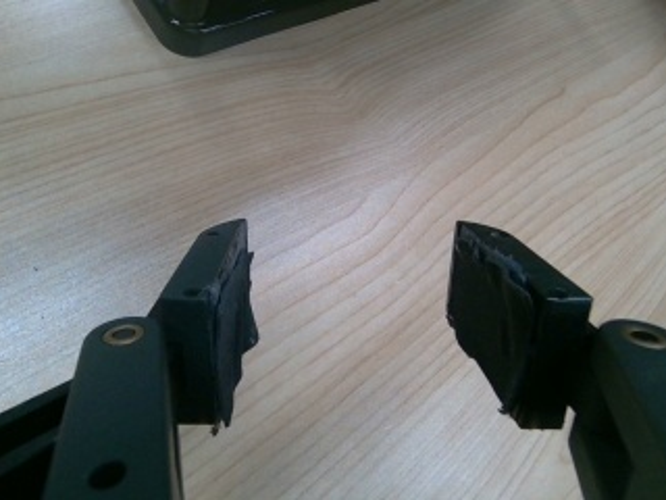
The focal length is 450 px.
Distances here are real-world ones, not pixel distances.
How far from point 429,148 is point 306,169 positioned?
0.208ft

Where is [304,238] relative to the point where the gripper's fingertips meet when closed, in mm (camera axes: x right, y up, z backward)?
(-14, 6, -57)

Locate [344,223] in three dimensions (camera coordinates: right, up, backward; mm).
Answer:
(4, 10, -178)

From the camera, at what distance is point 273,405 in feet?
0.478

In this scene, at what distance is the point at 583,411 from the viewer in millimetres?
71

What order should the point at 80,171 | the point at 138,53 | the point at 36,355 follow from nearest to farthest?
the point at 36,355
the point at 80,171
the point at 138,53

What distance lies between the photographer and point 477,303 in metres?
0.093

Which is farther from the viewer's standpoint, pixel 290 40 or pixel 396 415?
pixel 290 40

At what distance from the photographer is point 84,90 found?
15.3cm

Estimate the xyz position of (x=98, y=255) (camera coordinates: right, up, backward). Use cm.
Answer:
(-7.4, -0.2, -13.8)

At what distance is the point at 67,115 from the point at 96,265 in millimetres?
55

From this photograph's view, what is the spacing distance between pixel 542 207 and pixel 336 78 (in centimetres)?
11.7

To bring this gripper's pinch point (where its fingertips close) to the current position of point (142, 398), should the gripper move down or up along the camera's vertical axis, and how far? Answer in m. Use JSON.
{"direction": "down", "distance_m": 0.017}

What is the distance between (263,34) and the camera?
190mm

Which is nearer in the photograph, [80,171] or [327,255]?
[80,171]

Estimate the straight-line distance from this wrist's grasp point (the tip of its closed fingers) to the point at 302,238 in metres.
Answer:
0.059

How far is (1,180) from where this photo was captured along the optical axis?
13.4 centimetres

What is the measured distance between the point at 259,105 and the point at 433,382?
0.417 ft

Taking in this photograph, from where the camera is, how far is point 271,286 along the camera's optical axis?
158 millimetres

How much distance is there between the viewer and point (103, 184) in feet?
0.479

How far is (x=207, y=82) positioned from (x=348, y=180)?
0.068 metres

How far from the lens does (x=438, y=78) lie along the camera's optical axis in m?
0.226

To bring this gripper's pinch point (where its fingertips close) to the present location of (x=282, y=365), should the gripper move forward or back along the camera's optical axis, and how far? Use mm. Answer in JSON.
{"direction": "forward", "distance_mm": 39}

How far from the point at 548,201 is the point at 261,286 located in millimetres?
153

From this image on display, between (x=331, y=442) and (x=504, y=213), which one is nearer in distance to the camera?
(x=331, y=442)

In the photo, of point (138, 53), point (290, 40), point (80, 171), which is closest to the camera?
point (80, 171)

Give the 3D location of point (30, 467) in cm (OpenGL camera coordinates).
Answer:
(-4.1, -3.0, -5.8)
